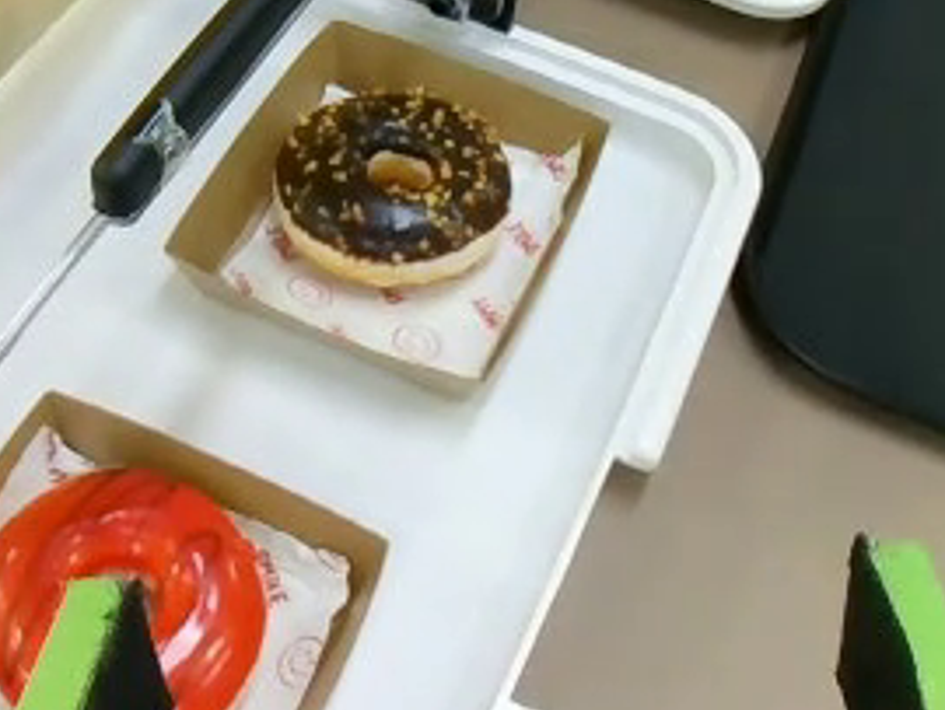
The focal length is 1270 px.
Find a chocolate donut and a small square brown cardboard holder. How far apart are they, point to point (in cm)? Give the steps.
Chocolate donut: at (390, 173), depth: about 50.0 cm
Small square brown cardboard holder: at (117, 442), depth: about 41.6 cm
Offset in the image plane: about 13.0 cm
Depth offset = 50.0 - 41.6 = 8.4 cm
Distance = sqrt(offset in the image plane^2 + depth offset^2) = sqrt(13.0^2 + 8.4^2) = 15.5 cm
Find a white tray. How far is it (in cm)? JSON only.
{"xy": [477, 487], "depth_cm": 44.6}
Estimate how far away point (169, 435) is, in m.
0.412
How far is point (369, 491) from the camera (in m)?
0.441
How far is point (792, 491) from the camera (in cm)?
45.6
